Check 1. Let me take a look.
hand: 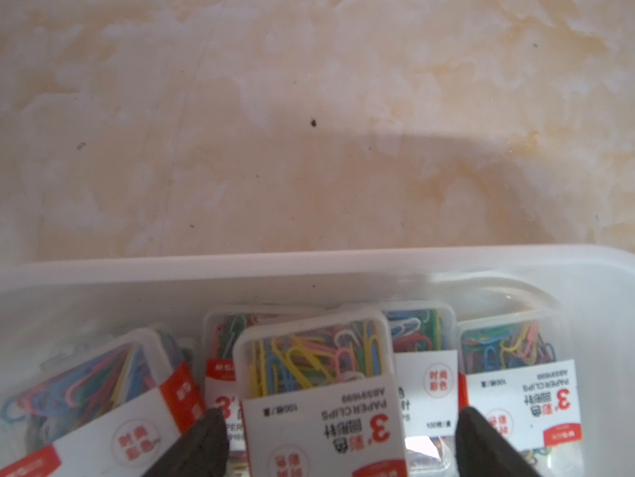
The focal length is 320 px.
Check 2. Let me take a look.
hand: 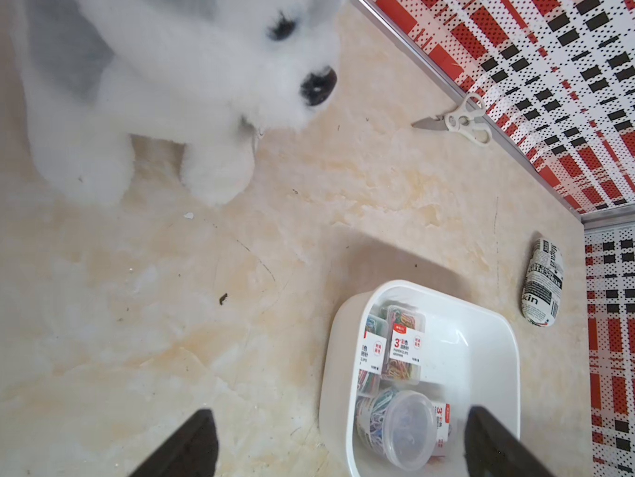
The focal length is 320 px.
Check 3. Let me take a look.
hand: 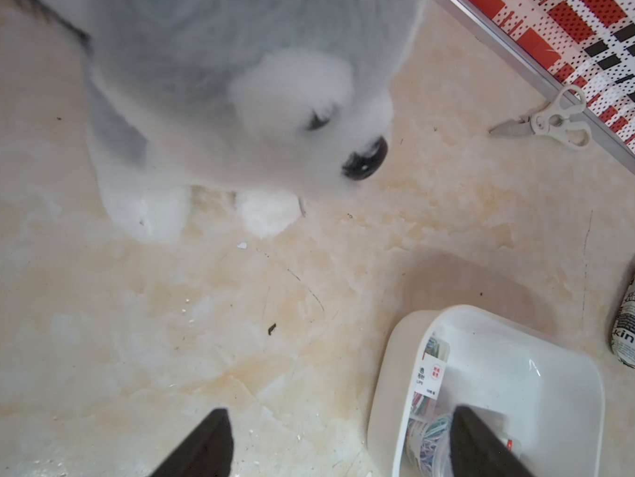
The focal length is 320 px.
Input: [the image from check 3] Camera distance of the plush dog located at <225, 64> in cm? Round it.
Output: about 7 centimetres
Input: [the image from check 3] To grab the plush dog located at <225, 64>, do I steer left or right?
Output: left
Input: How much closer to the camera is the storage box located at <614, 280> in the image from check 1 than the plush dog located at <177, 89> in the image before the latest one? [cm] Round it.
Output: 2 centimetres
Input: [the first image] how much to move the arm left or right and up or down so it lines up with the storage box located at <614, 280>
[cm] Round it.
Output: right by 9 centimetres, then up by 3 centimetres
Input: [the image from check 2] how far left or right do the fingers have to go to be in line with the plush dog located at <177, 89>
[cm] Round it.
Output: left by 6 centimetres
